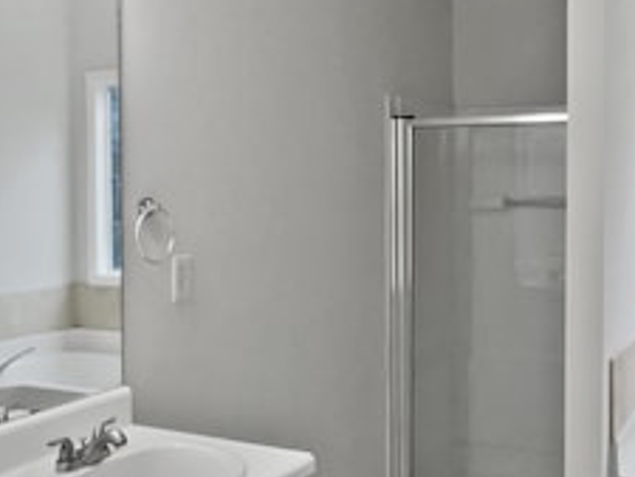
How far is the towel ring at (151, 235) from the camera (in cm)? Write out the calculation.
Endpoints: (141, 197), (161, 263)
Physical size ≈ 18.5 cm
Apparent size = √((161 - 141)² + (263 - 197)²) = 69 px
Focal length ≈ 920 px
Distance from the camera = focal length × physical size / apparent size = 920 × 18.5 / 69 = 246.7 cm
